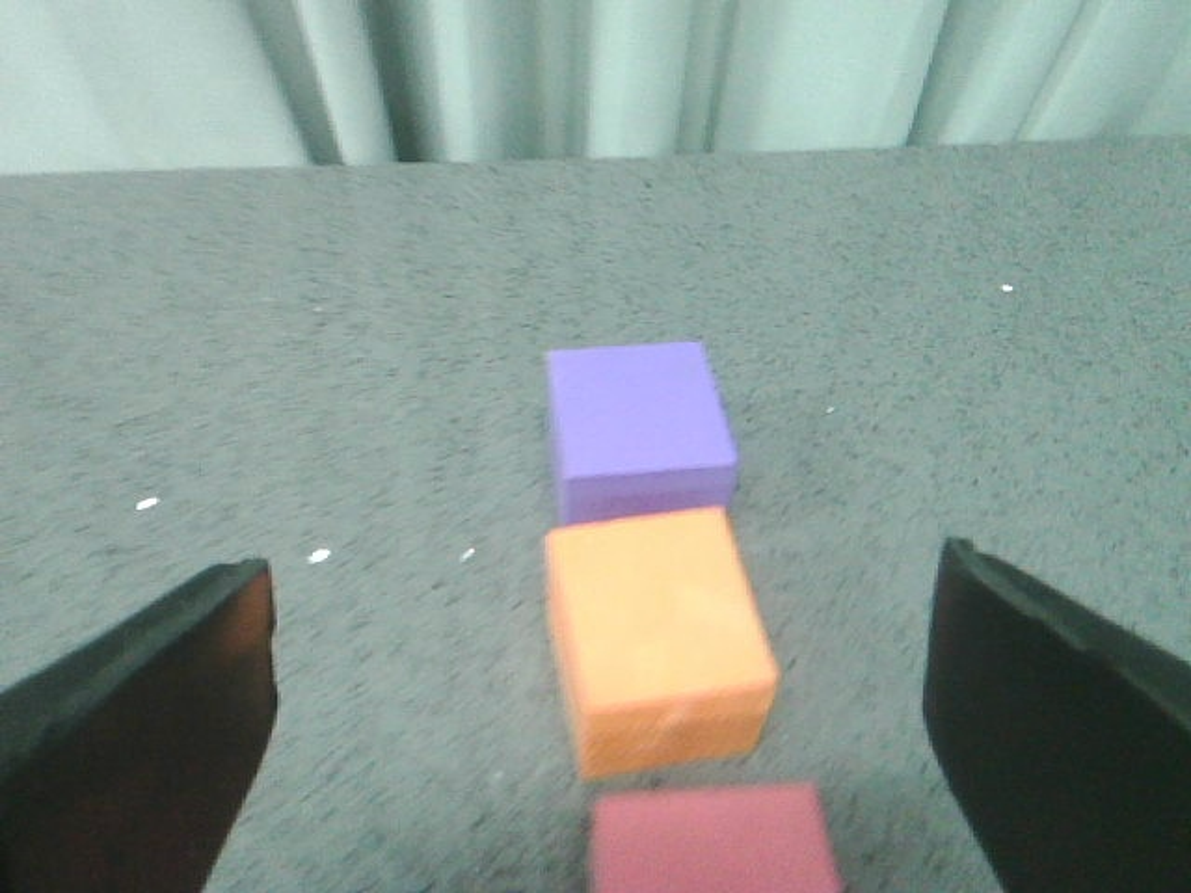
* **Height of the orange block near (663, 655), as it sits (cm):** 5.8
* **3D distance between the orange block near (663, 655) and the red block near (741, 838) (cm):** 5.2
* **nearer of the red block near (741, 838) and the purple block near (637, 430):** red block
